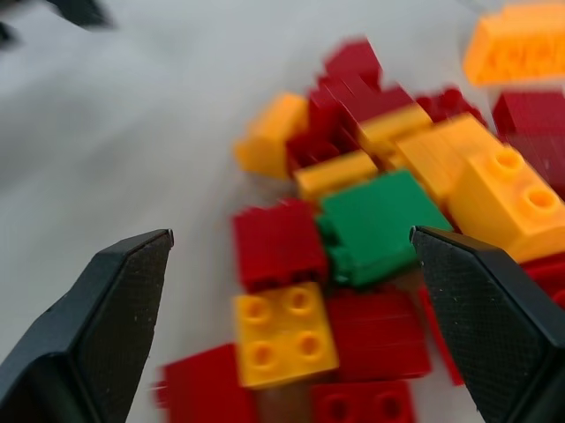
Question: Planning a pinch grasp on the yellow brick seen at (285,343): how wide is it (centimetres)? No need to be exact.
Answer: 3 cm

